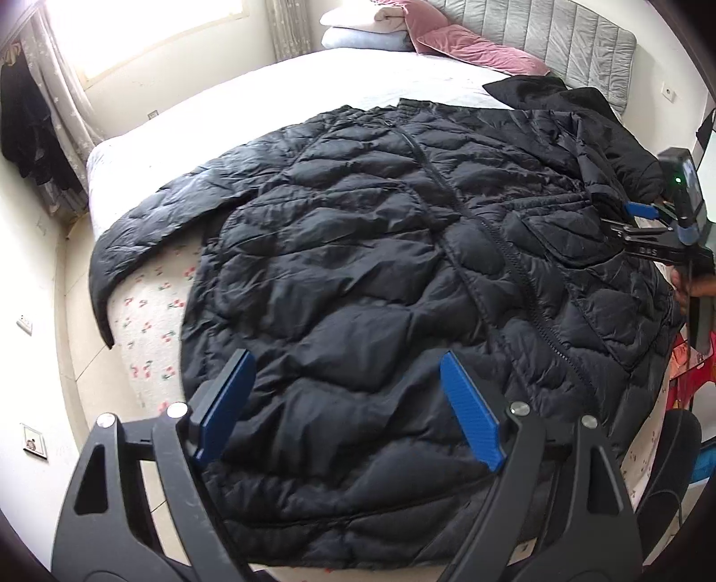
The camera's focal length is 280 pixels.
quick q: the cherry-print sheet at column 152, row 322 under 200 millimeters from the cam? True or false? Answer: false
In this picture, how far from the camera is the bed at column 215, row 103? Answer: It's roughly 774 millimeters from the lens.
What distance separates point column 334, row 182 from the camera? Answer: 324 millimeters, roughly.
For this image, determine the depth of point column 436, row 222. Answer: I'd estimate 280 millimeters.
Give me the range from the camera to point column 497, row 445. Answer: Maybe 59 millimeters.
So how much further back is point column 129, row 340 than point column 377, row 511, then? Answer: 110 millimeters, approximately.
